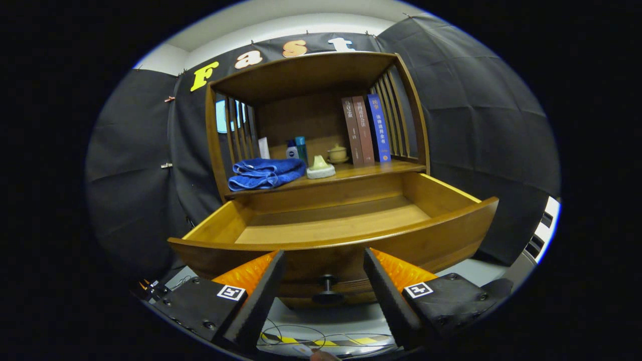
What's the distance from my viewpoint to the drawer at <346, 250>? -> approximately 5.5 inches
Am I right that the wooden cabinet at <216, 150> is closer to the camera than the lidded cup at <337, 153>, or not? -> yes
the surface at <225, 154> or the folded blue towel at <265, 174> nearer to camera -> the folded blue towel at <265, 174>
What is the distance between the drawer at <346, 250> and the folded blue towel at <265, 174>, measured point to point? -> approximately 12.8 inches
